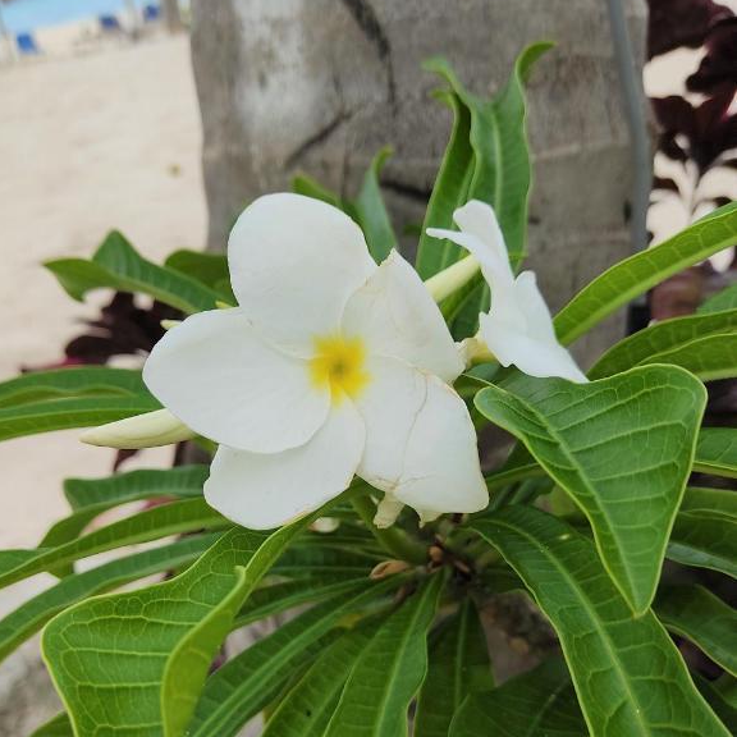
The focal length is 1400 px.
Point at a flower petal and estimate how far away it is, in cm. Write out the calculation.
Position in the image: (234, 384)
Edge pixels: (156, 344), (319, 426)
Size in the image = sqrt((319 - 156)^2 + (426 - 344)^2) = 182 px
Physical size ≈ 4.5 cm
Distance = focal length * physical size / size in the image = 1400 * 4.5 / 182 = 34.6 cm
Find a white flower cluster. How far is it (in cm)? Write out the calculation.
Position in the image: (338, 370)
Edge pixels: (88, 435), (549, 320)
Size in the image = sqrt((549 - 88)^2 + (435 - 320)^2) = 475 px
Physical size ≈ 11.7 cm
Distance = focal length * physical size / size in the image = 1400 * 11.7 / 475 = 34.5 cm
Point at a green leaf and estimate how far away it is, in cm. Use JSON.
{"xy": [142, 691], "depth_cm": 30.6}
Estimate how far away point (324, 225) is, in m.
0.346
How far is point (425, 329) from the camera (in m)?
0.338
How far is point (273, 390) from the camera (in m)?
0.350
